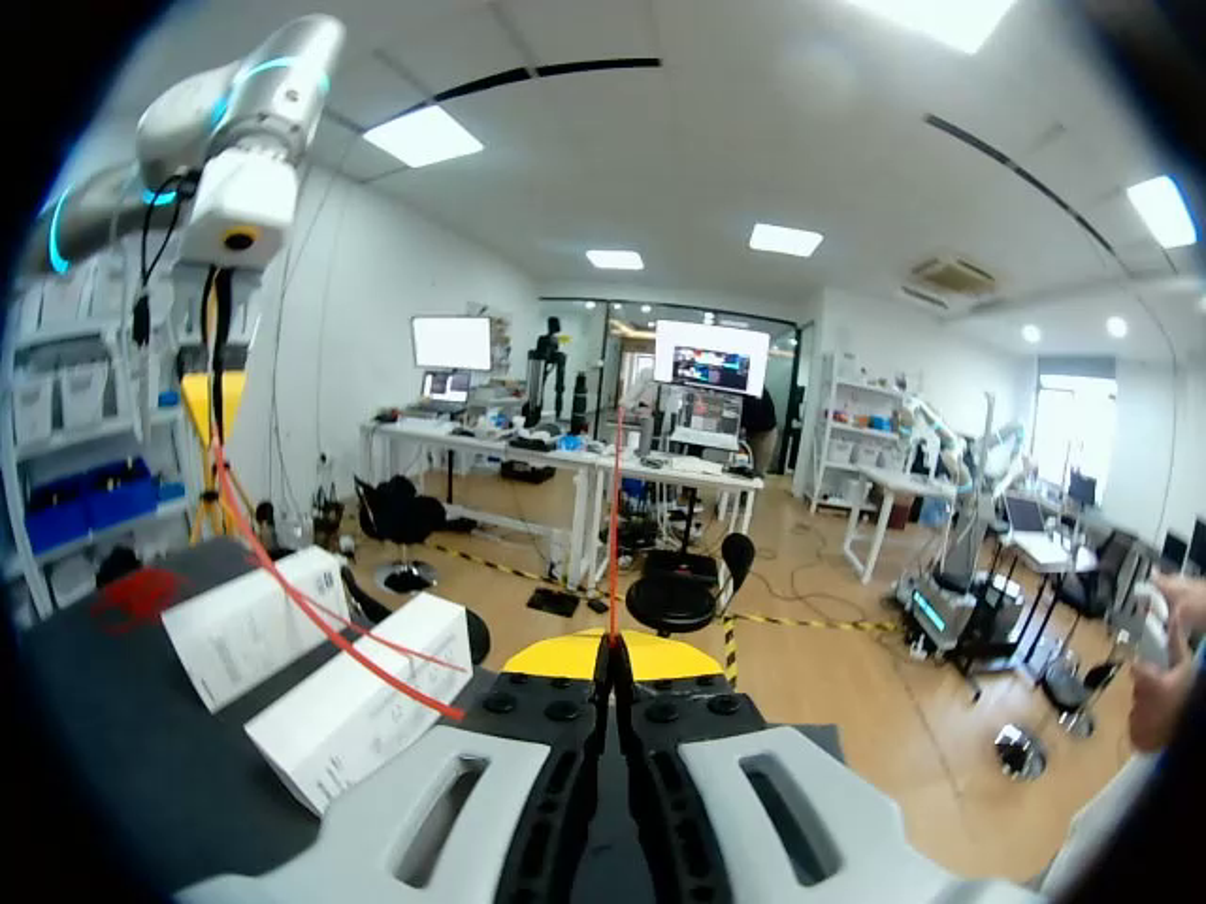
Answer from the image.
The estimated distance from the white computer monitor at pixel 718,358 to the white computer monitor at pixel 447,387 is 1740 mm.
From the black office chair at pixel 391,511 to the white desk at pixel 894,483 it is 3006 mm.
